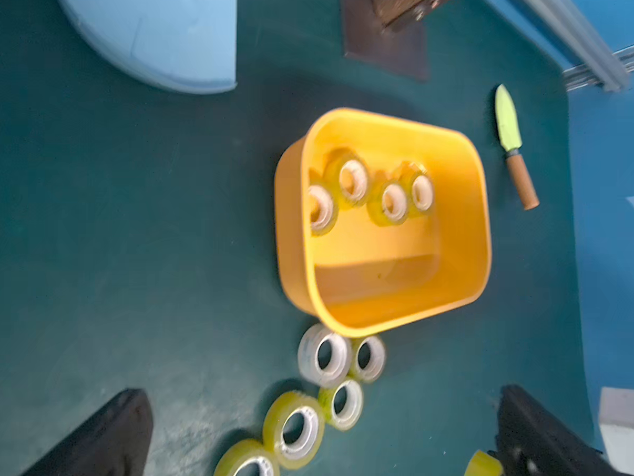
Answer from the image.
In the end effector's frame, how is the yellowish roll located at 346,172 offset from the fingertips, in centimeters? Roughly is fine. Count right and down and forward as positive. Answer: (2, 5, 23)
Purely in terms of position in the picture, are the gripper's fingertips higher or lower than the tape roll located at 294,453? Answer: higher
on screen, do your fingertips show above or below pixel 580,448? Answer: above
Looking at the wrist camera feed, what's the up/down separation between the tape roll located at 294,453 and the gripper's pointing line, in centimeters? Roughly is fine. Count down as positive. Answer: 20
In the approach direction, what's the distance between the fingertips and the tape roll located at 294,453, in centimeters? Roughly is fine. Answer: 9
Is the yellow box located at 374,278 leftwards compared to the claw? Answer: nope
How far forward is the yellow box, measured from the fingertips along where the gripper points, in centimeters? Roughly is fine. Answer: 21
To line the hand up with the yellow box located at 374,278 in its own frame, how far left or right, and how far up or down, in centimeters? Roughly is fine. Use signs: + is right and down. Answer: (5, 15)
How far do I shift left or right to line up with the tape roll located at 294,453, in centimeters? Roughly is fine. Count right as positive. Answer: -2
